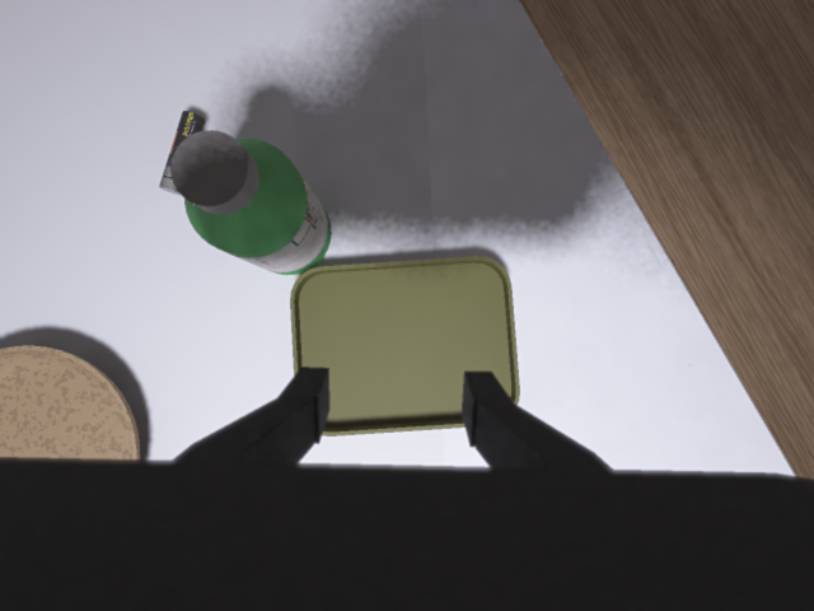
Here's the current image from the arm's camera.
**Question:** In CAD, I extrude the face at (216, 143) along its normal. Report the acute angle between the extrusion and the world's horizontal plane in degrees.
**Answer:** 90

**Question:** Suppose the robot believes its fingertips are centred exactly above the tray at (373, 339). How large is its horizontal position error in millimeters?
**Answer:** 9

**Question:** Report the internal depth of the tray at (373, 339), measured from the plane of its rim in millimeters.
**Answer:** 12

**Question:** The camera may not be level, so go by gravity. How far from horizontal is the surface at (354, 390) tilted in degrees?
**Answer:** 0

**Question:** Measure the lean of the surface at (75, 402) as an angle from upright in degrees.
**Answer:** 90

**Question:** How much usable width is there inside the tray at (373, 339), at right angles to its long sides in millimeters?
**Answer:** 96

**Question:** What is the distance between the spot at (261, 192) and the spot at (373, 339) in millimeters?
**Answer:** 123

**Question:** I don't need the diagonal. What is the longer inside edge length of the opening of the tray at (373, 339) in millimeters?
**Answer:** 128

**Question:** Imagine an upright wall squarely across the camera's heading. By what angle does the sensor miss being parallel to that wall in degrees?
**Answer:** 87

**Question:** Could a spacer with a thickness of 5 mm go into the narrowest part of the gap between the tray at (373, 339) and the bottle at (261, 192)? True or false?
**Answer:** False

